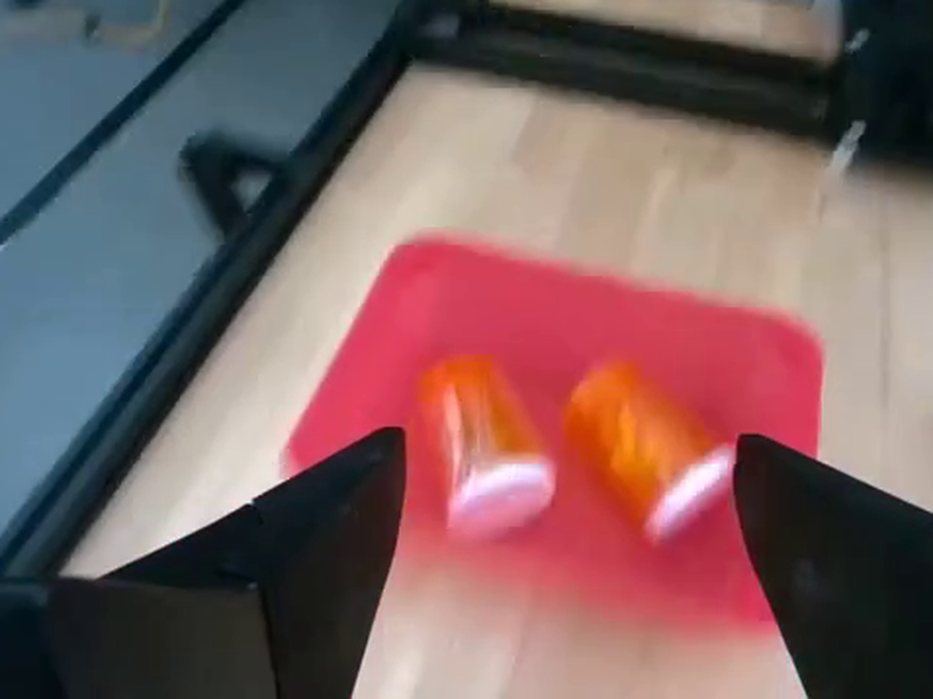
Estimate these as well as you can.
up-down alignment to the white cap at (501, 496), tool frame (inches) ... down 3
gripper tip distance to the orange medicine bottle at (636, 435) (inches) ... 6
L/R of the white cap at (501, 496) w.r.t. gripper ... left
